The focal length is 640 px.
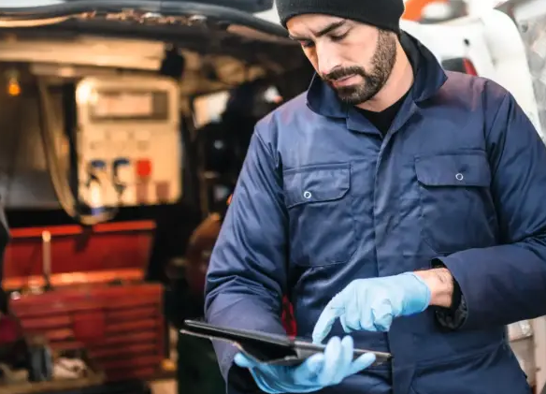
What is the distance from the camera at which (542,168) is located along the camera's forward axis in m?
1.24

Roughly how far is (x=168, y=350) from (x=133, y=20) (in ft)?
8.05

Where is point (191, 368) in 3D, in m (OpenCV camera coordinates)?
(-0.36, 0.75, 2.84)

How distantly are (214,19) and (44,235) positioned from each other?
7.48 ft

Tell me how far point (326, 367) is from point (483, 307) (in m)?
0.32

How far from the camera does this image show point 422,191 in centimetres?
128

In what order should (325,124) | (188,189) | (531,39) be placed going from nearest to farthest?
(325,124) → (531,39) → (188,189)

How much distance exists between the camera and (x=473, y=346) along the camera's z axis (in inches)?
50.4

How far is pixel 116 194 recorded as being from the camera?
400cm

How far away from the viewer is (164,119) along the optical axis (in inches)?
157

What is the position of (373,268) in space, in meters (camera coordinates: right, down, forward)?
(0.20, 0.14, 1.29)

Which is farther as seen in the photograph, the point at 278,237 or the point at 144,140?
the point at 144,140

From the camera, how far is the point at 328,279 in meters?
1.33

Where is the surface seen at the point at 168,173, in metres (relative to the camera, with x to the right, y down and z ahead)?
(-0.68, -0.15, 4.14)

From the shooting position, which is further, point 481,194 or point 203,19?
point 203,19

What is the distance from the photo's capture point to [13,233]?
12.5 ft

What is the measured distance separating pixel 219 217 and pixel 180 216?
122 cm

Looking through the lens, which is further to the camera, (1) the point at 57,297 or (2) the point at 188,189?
(2) the point at 188,189

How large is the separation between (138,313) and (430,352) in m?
2.81

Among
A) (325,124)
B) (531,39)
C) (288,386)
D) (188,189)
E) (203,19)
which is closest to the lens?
(288,386)

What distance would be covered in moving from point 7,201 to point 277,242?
2995mm

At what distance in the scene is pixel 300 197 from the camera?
134 cm

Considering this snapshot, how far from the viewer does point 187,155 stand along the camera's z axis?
4207 mm
